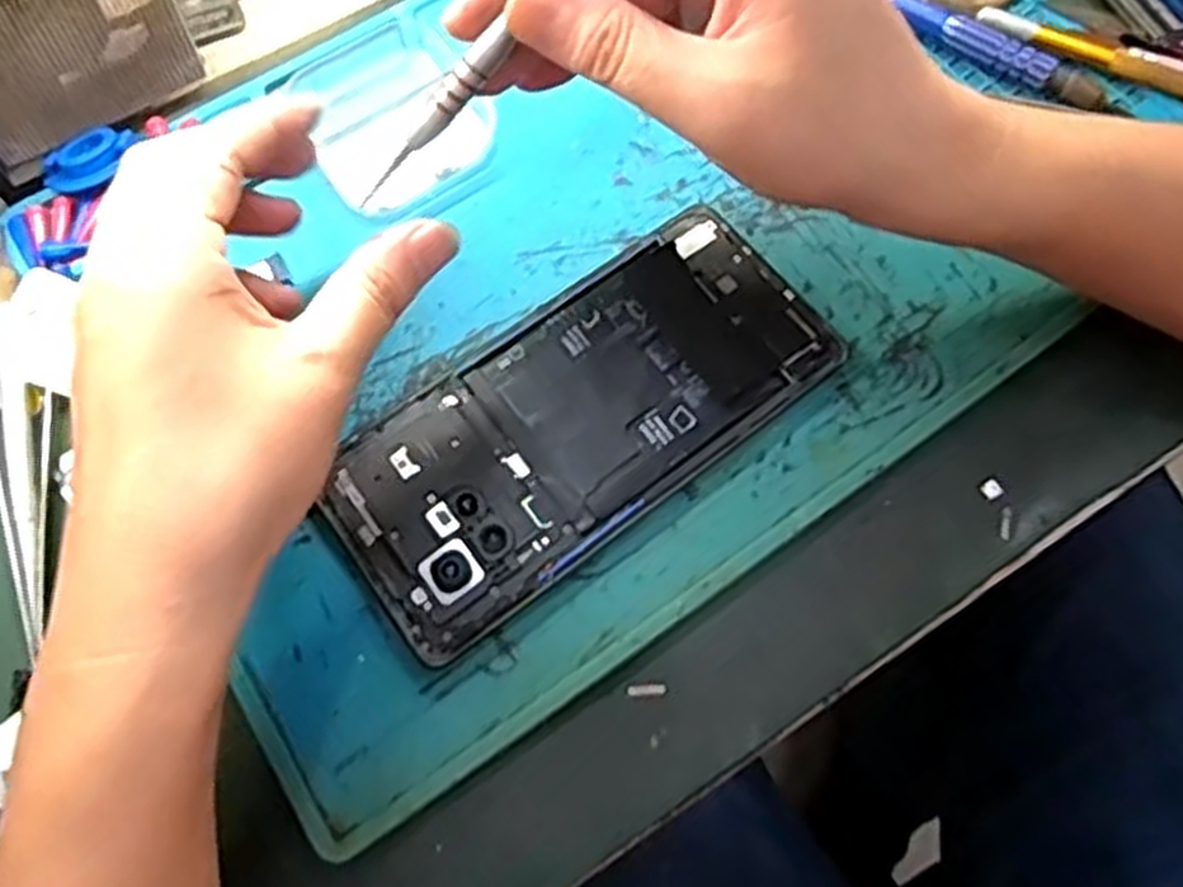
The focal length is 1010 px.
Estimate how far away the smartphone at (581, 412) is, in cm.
31.6
